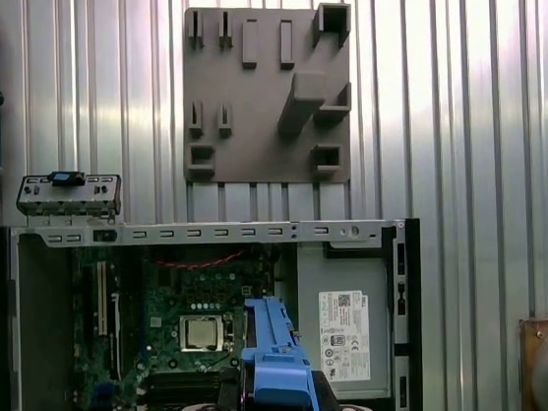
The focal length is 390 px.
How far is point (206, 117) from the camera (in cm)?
47.9
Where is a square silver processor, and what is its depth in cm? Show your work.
Position in the image: (202, 333)
Edge pixels: (180, 334), (223, 334)
Apparent span = 223 − 180 = 43 px
Real span ≈ 5.2 cm
Distance from the camera = focal length × real span / apparent span = 390 × 5.2 / 43 = 47.2 cm
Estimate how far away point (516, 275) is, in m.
0.502
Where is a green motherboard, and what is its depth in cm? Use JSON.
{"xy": [172, 304], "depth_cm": 46.6}
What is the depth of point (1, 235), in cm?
31.2
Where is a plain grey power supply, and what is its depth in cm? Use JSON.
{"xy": [345, 274], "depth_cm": 33.4}
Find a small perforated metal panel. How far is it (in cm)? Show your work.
Position in the image: (69, 193)
Edge pixels: (19, 192), (119, 196)
Apparent span = √((119 − 19)² + (196 − 192)²) = 100 px
Real span ≈ 9.2 cm
Distance from the camera = focal length × real span / apparent span = 390 × 9.2 / 100 = 35.9 cm
